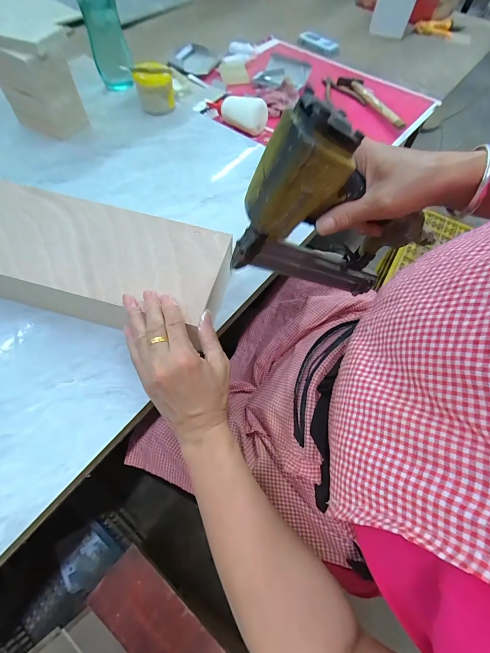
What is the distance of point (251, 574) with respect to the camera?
21.7cm

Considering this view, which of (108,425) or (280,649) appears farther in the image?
(108,425)

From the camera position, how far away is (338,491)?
17.2 cm

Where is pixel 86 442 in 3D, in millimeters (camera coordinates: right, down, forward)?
(-178, 129, 321)

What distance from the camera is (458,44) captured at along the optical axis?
3.104 ft

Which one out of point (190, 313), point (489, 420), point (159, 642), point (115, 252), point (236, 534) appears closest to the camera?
point (489, 420)

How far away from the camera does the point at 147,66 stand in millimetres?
587

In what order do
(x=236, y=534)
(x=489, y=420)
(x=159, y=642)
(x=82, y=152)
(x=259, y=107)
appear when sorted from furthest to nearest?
(x=259, y=107) > (x=82, y=152) > (x=159, y=642) > (x=236, y=534) > (x=489, y=420)

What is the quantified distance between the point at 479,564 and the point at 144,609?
1.759 feet

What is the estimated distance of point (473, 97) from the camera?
3.607ft

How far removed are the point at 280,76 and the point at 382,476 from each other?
1.009 m

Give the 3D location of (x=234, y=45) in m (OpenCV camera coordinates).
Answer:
(-0.031, -0.786, 0.801)

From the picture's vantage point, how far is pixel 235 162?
1.850 ft

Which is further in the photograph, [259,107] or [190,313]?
[259,107]

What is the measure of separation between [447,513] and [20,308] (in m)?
0.489

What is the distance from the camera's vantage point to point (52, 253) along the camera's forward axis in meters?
0.349

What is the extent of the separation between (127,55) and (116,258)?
0.708m

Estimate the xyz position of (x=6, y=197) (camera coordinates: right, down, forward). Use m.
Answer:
(-0.318, -0.173, 0.382)

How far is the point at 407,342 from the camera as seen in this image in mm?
165

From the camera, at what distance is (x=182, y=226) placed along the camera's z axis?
37.5cm

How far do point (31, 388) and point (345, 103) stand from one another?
2.967 feet

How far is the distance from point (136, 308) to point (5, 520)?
0.247 m

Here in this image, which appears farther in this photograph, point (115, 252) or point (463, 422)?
point (115, 252)
